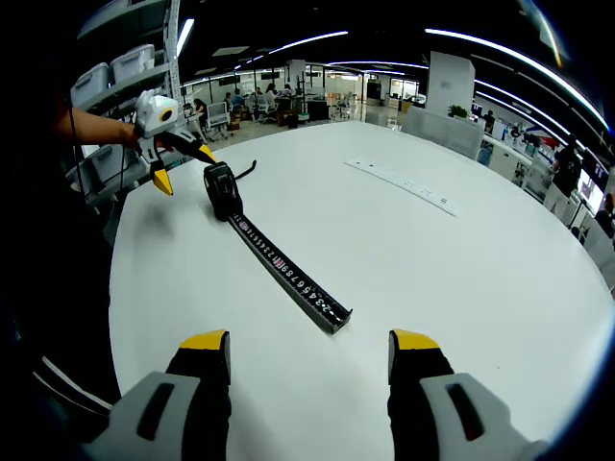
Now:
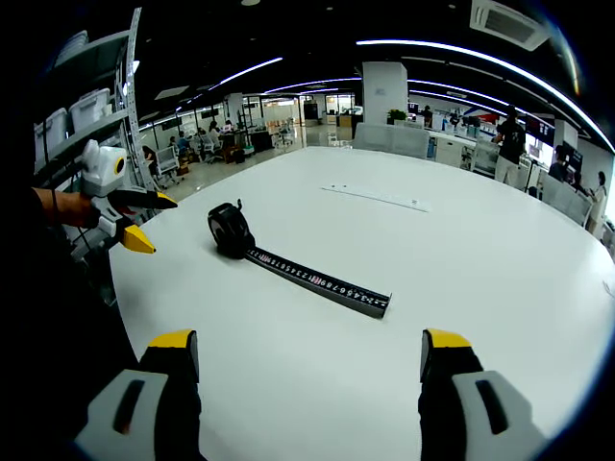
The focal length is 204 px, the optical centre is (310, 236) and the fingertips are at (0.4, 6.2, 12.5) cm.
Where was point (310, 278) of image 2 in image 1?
[275, 259]
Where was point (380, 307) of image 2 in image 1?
[332, 322]
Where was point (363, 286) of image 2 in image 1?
[324, 288]
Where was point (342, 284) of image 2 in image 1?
[303, 277]
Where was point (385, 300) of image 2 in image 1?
[343, 314]
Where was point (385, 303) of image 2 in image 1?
[341, 318]
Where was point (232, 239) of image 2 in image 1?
[219, 200]
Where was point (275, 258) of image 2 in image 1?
[252, 228]
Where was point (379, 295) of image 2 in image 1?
[338, 305]
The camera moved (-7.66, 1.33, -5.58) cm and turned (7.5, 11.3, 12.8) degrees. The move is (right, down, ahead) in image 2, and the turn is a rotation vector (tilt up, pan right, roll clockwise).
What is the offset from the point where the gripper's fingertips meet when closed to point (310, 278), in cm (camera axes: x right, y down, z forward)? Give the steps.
Same point in image 1: (275, 259)
Lens distortion: small
Without the rotation = (275, 259) rotated by (-7.5, -11.3, -12.8) degrees = (240, 301)
Disparity in x = 240 - 310 = -70 px
Pixels from centre = 240 - 310 = -70 px
Depth = (focal length * move right - pixels from centre * move ahead) / disparity = (204 * (-7.66) - (-70) * (-5.58)) / (-70) = (-1562.64 - 390.6) / (-70) = -1953.24 / (-70) = 27.9 cm
Right of the camera = (x - centre x) * depth / focal length = (310 - 310) * 27.9 / 204 = 0.0 cm
Down from the camera = (y - centre y) * depth / focal length = (278 - 236) * 27.9 / 204 = 5.7 cm
Offset = (right, down, depth) - fingertips = (0.0, 5.7, 27.9) - (0.4, 6.2, 12.5) = (-0.4, -0.5, 15.4) cm
Is that point where the fingertips would close? no
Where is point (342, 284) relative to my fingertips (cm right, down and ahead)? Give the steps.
Same point in image 1: (303, 277)
Lens distortion: small
Without the rotation = (303, 277) rotated by (-7.5, -11.3, -12.8) degrees = (274, 312)
Disparity in x = 274 - 342 = -68 px
Pixels from centre = 274 - 310 = -36 px
Depth = (focal length * move right - pixels from centre * move ahead) / disparity = (204 * (-7.66) - (-36) * (-5.58)) / (-68) = (-1562.64 - 200.88) / (-68) = -1763.52 / (-68) = 25.9 cm
Right of the camera ~ 4.1 cm
Down from the camera ~ 6.3 cm
Offset = (right, down, depth) - fingertips = (4.1, 6.3, 25.9) - (0.4, 6.2, 12.5) = (3.7, 0.1, 13.4) cm
Is that point where the fingertips would close? no
